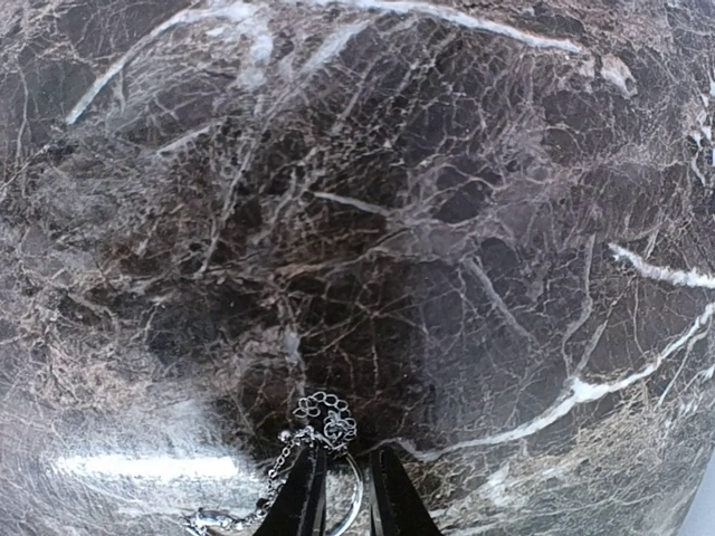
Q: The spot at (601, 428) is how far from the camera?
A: 11 centimeters
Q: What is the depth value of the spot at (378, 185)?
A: 9 centimeters
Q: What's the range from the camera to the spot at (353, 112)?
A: 8 centimeters
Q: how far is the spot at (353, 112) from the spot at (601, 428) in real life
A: 13 centimeters
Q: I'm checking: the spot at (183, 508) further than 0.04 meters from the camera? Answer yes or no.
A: yes
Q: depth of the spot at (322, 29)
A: 8 centimeters
